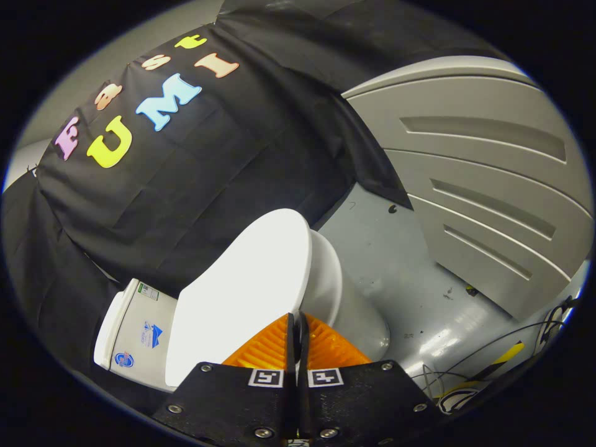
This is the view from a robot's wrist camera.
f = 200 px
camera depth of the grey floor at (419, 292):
52.5 cm
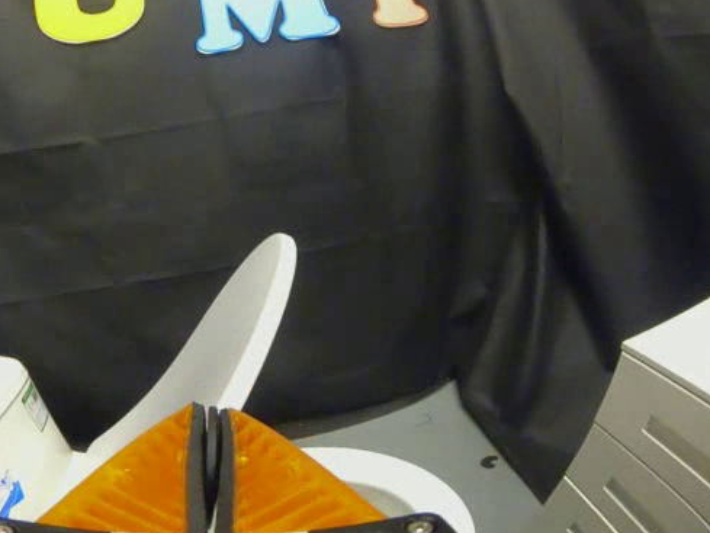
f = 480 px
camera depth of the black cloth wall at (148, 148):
96.7 cm
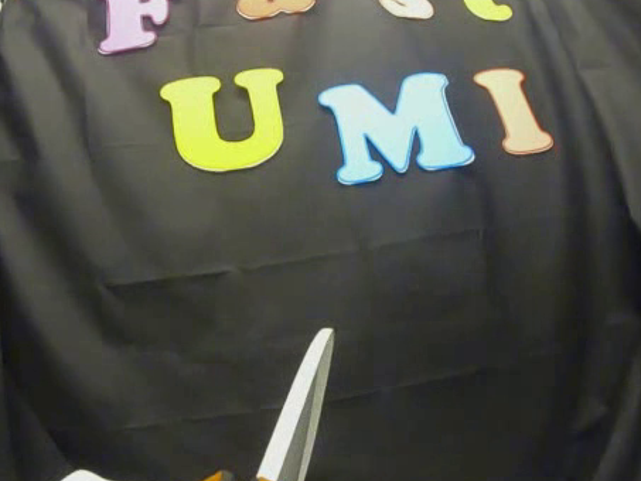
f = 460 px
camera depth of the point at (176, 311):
105.0 cm
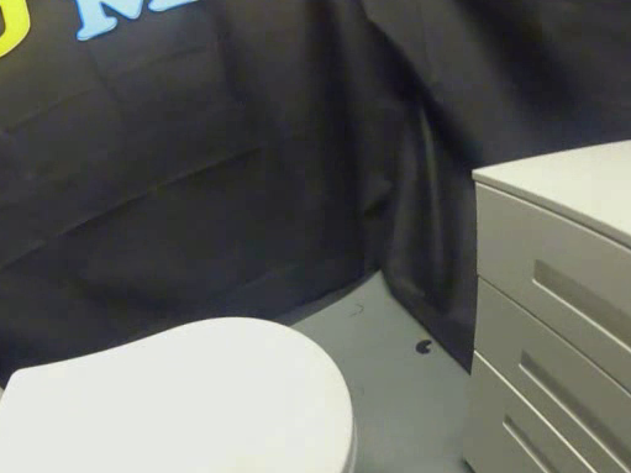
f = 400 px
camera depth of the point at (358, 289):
127.7 cm
